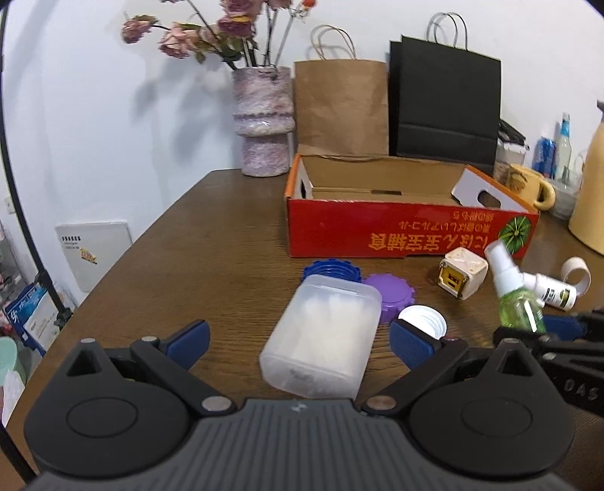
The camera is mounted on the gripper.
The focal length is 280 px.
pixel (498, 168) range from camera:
0.546 m
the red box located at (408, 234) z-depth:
0.293 m
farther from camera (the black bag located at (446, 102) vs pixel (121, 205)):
Pixel (121, 205)
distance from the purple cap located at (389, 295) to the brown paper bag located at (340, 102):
0.481 m
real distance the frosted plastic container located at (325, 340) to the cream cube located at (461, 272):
0.159 m
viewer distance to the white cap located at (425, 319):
0.207 m
